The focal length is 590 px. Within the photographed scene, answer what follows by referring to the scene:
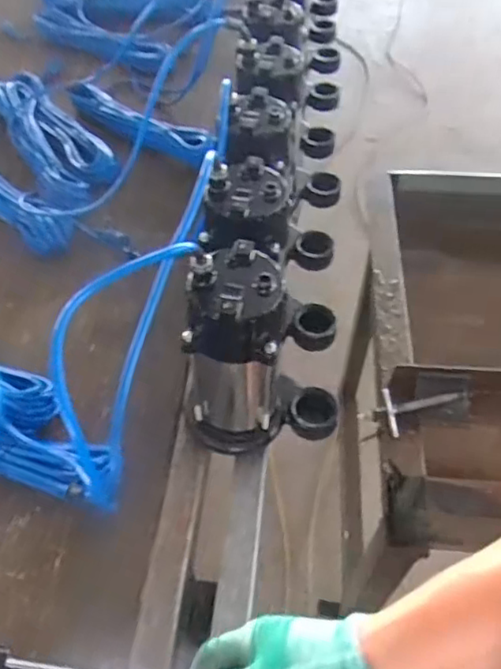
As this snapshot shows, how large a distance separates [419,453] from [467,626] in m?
0.338

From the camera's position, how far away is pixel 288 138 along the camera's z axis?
705mm

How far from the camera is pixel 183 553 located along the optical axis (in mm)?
602

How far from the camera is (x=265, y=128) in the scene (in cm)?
66.9

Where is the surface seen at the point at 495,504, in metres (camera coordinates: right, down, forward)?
(0.264, 0.182, 0.648)

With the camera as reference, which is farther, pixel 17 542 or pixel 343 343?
pixel 343 343

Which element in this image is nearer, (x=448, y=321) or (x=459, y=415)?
(x=459, y=415)

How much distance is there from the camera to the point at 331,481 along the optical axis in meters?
1.559

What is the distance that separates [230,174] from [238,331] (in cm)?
17.8

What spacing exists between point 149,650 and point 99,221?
1.889ft

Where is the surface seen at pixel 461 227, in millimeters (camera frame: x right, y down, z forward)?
(381, -195, 1068)

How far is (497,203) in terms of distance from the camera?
1.028 m

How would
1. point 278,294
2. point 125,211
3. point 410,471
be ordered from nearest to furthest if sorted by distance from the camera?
1. point 278,294
2. point 410,471
3. point 125,211

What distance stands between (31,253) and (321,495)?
3.372 feet

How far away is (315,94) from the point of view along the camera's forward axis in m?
1.056

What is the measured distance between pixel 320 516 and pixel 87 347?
3.322 ft

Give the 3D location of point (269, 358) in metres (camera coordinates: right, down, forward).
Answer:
(0.017, 0.021, 0.530)

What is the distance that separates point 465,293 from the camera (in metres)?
1.013

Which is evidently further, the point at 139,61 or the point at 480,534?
the point at 139,61

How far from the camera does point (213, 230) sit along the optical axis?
1.973ft

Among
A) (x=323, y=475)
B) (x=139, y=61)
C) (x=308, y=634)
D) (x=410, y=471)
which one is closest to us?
(x=308, y=634)

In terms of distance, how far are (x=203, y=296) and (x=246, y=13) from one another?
21.30 inches

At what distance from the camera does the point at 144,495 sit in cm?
68.7
